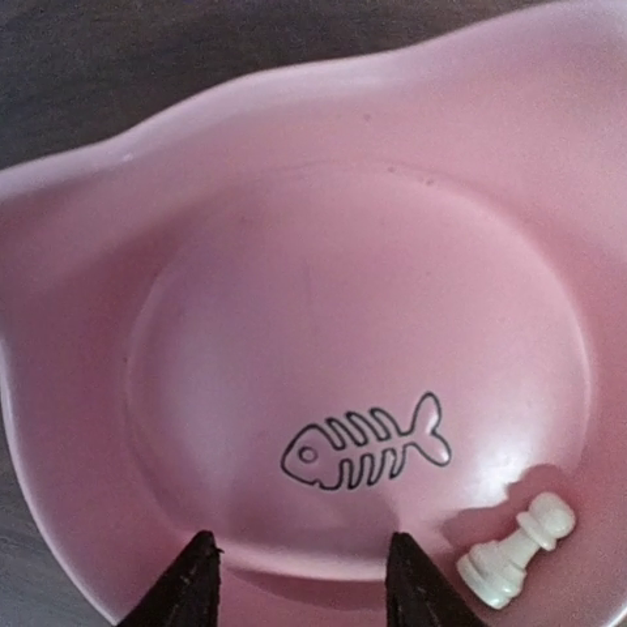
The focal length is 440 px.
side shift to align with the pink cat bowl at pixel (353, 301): 0.4 in right.
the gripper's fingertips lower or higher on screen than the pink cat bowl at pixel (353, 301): Lower.
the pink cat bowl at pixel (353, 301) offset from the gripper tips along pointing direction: 0.8 in.
